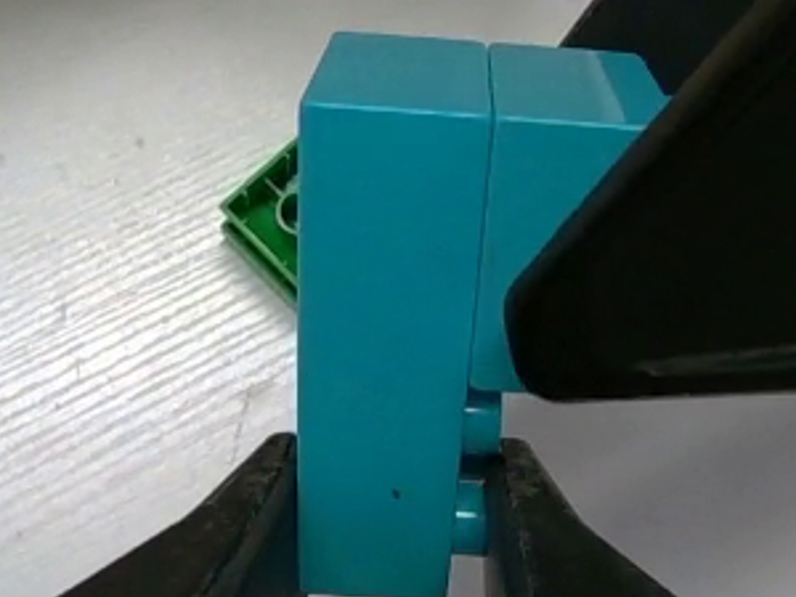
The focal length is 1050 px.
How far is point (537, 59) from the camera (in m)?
0.123
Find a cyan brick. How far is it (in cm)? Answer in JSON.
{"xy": [391, 322], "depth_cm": 11.7}
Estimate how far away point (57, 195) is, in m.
0.306
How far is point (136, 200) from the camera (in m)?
0.310
